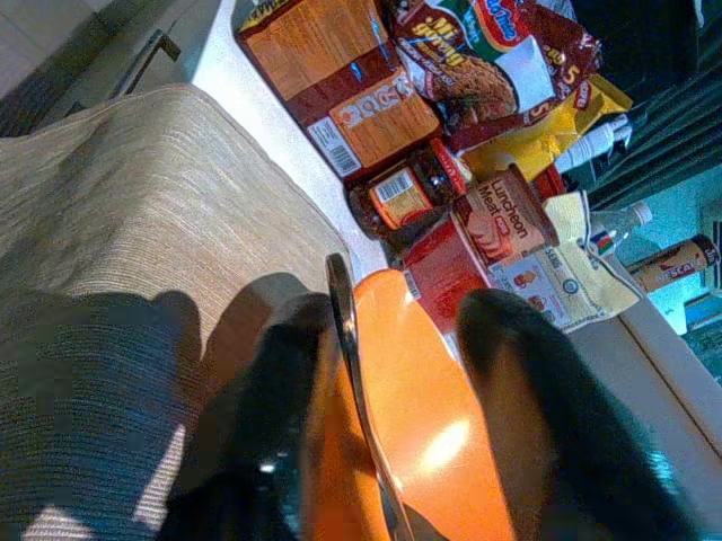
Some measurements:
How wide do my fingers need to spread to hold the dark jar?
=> 56 mm
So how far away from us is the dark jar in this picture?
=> 429 mm
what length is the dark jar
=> 112 mm
